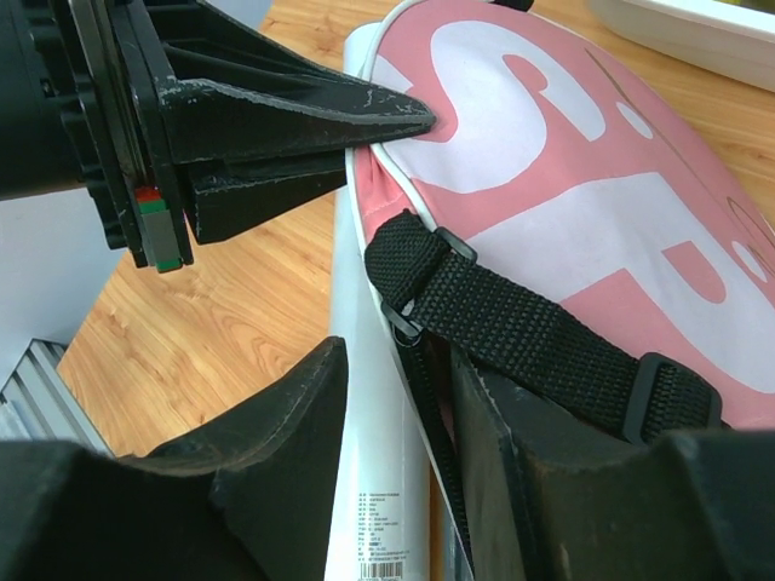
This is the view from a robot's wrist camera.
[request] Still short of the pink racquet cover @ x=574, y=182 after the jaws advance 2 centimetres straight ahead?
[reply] Yes.
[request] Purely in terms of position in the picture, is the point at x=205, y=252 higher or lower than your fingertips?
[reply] Higher.
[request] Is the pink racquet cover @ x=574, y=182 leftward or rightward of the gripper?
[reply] Right.
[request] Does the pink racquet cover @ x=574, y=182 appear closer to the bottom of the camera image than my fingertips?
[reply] No.
